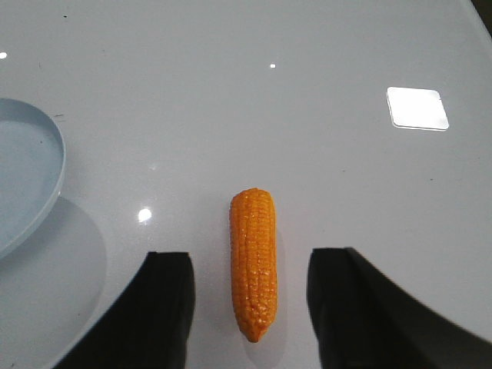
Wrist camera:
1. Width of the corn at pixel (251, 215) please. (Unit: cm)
3.7 centimetres, roughly.
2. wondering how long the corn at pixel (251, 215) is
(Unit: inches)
Probably 5.3 inches.
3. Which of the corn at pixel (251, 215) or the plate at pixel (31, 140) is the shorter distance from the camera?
The corn is the nearer one.
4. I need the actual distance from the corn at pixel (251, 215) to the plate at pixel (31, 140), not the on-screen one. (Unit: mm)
Best guess: 276 millimetres.
